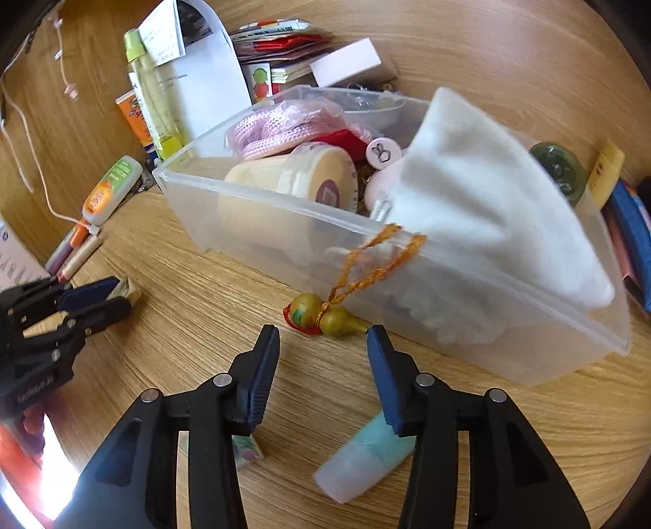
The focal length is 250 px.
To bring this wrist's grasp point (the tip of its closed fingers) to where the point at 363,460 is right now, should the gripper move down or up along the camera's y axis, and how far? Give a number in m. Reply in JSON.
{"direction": "down", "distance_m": 0.044}

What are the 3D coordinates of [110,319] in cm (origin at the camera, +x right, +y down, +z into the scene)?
(-14.1, 3.3, 12.1)

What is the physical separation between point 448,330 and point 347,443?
68 mm

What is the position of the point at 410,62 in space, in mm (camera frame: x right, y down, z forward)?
(101, -237, 201)

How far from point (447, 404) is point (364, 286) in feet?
0.202

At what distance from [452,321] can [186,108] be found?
1.135 feet

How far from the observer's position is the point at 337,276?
116mm

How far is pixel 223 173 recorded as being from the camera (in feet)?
0.521

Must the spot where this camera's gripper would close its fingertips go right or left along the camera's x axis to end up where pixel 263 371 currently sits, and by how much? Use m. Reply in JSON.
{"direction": "left", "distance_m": 0.023}

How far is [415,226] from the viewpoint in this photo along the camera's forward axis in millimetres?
77

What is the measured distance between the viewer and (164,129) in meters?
0.229

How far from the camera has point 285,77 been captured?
0.612ft

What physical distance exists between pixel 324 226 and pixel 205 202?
0.236ft

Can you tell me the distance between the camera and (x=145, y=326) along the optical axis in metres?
0.145

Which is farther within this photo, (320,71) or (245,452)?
(320,71)

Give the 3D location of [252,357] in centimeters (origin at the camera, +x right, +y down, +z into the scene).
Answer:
(-2.7, 3.4, 9.1)

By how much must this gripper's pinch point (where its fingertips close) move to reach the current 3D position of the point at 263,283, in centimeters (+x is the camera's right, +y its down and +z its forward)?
(-3.9, -2.7, 3.0)

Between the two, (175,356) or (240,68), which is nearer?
(175,356)

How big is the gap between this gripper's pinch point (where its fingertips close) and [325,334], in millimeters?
3

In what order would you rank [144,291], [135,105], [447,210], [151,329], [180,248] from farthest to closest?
1. [135,105]
2. [180,248]
3. [144,291]
4. [151,329]
5. [447,210]

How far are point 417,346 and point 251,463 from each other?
0.107 meters

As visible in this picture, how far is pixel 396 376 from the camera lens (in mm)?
80

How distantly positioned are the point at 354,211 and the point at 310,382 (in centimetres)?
10.7

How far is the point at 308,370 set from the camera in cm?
12.3

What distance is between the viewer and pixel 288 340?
13.4 cm

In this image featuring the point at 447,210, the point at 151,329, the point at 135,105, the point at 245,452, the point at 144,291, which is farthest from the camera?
the point at 135,105
